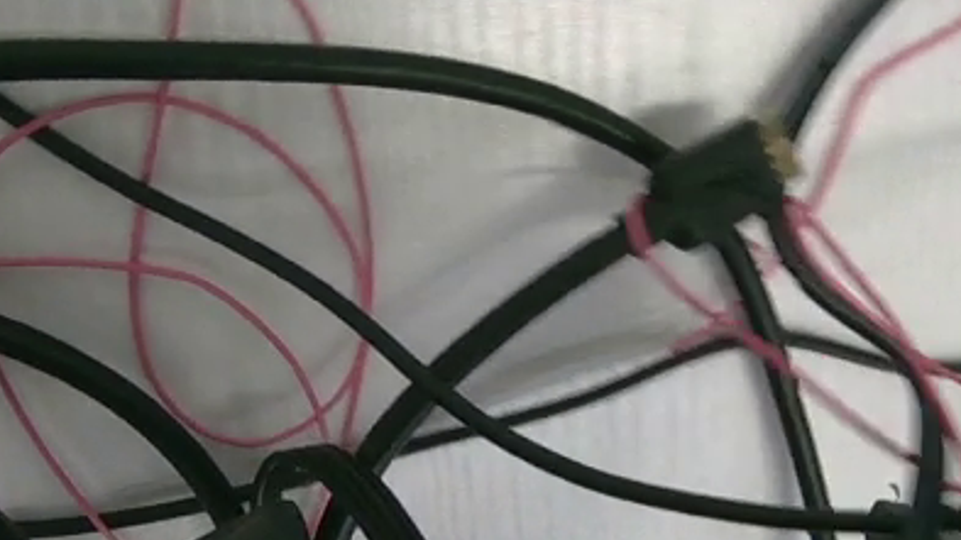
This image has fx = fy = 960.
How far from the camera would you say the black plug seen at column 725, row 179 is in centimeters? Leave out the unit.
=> 15.9
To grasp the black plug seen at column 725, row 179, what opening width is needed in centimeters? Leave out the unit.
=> 1.5
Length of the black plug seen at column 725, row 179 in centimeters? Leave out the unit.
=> 2.7
